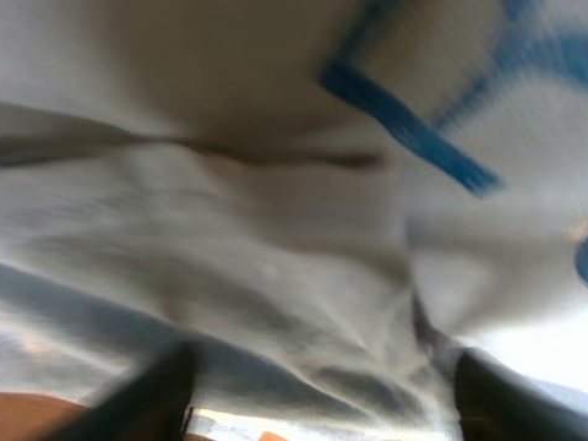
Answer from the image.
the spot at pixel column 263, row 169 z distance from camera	3.3 inches
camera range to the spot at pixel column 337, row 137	3.1 inches
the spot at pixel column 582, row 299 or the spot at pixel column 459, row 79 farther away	The spot at pixel column 582, row 299
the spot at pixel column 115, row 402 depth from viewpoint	2.6 inches
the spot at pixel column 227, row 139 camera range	3.2 inches
